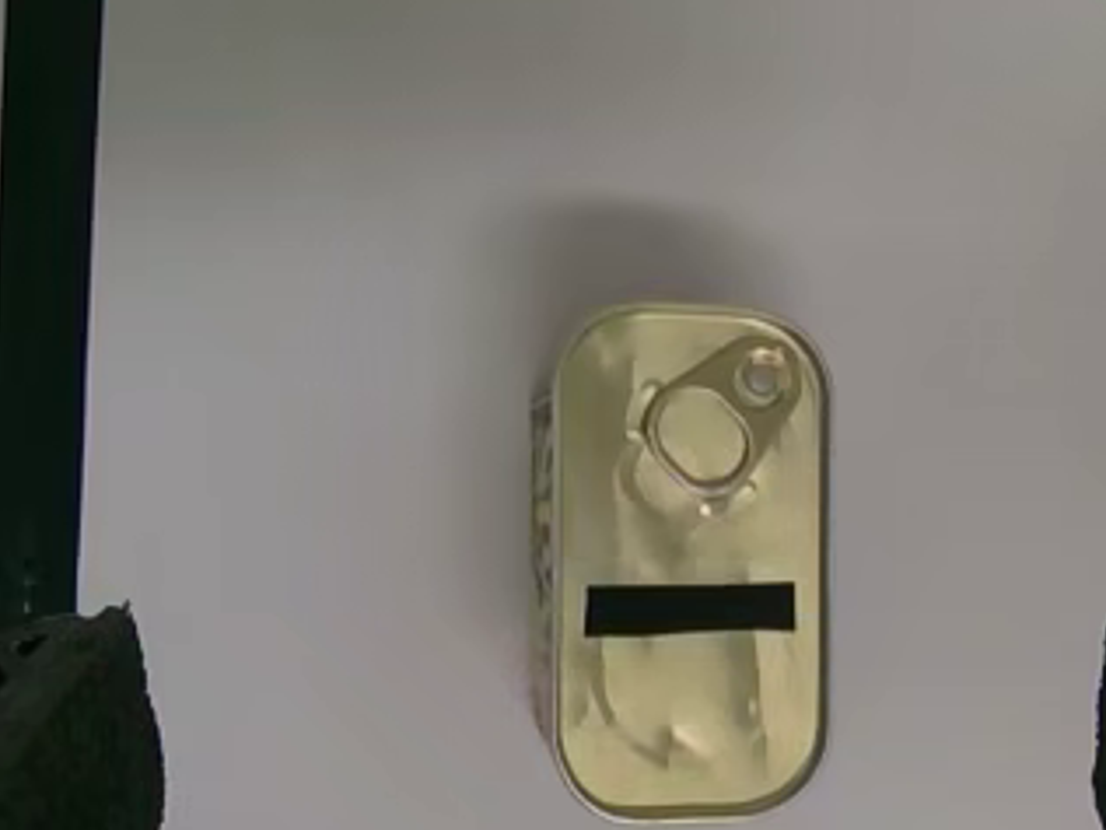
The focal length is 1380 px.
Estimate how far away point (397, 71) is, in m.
0.300
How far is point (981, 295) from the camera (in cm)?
33.6
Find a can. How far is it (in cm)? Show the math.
Position in the image: (680, 415)
Endpoints: (680, 306), (680, 817)
Size in pixels = 817 − 306 = 511 px
Actual size ≈ 10.0 cm
Depth = focal length × actual size / size in pixels = 1380 × 10.0 / 511 = 27.0 cm
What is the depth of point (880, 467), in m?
0.330
